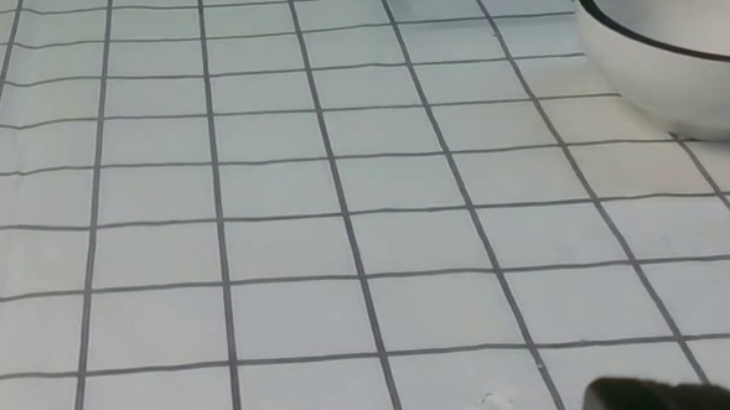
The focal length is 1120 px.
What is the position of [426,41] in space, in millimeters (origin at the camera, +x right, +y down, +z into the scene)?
(30, -79, 546)

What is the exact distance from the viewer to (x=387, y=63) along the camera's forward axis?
20.67 inches

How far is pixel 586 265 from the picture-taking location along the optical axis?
40.1 centimetres

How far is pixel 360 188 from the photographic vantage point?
0.436 metres

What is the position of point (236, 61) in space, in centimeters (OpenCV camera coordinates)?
(-6.1, -6.8, 52.3)

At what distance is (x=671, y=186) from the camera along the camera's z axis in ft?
1.463

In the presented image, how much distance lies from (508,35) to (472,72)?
0.143 feet

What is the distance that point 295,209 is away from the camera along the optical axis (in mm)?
423

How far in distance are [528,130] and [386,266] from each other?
116 mm

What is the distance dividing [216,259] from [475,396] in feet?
0.348

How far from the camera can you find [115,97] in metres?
0.489

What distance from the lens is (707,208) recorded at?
434 millimetres

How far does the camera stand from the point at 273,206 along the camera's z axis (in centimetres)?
42.4

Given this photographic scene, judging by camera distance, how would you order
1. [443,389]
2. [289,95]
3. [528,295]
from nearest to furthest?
[443,389] → [528,295] → [289,95]

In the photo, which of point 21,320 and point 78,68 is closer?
point 21,320

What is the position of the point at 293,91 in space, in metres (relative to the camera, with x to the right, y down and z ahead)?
(-0.032, -0.051, 0.502)

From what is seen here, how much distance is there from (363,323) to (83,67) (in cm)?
22.1

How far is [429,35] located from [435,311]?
211 millimetres

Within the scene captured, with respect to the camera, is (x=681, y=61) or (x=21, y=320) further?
(x=681, y=61)

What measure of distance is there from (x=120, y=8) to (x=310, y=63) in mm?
117

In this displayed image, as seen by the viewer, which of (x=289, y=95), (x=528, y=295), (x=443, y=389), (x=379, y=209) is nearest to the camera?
(x=443, y=389)

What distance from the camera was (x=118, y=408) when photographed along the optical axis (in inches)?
13.05

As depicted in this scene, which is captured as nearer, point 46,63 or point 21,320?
point 21,320
